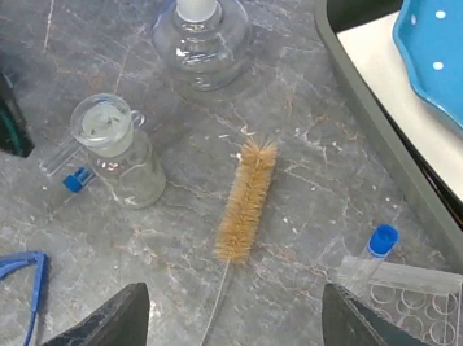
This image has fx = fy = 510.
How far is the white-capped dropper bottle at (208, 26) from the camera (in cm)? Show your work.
True span ~ 7.0 cm
Edges: (161, 12), (249, 39)
Span in pixels = sqrt((249 - 161)**2 + (39 - 12)**2) = 92 px
Depth = focal length * true span / span in pixels = 510 * 7.0 / 92 = 38.8 cm
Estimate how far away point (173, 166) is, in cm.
39.9
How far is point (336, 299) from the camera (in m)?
0.13
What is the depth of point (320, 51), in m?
0.43
